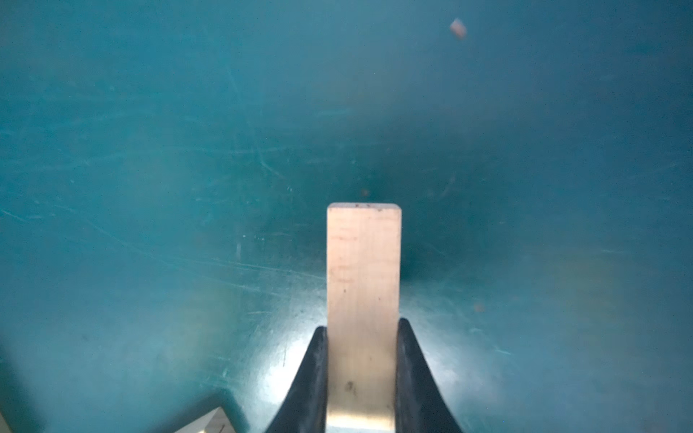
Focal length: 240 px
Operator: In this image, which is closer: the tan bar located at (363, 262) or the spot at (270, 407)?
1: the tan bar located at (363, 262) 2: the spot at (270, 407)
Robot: 1
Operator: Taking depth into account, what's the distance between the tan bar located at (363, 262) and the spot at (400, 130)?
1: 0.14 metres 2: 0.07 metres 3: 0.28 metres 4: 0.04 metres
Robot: 2
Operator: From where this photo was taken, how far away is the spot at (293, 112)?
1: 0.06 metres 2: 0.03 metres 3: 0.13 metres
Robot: 3
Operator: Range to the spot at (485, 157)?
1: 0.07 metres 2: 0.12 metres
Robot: 2
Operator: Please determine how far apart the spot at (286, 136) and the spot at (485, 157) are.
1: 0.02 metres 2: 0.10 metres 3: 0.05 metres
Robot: 2
